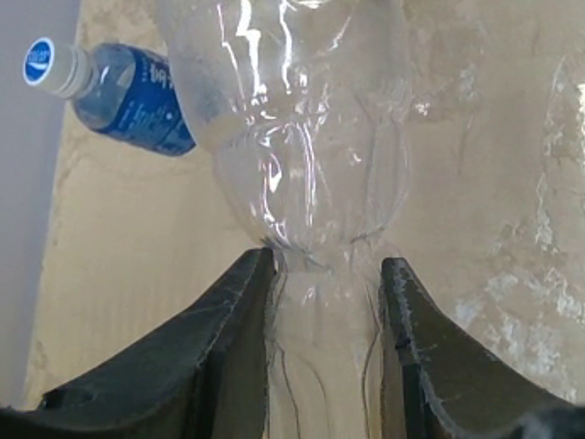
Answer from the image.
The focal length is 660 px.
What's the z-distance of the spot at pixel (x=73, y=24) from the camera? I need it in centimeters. I'd estimate 78.7 cm.
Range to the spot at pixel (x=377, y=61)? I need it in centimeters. Estimated at 14.2 cm.
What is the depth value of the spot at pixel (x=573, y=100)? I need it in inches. Somewhere near 15.9 in.
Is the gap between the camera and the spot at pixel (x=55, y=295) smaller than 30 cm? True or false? False
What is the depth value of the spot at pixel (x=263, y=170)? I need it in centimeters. Somewhere near 13.3 cm.
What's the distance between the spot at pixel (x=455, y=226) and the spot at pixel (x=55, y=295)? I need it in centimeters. Close to 42.8 cm.
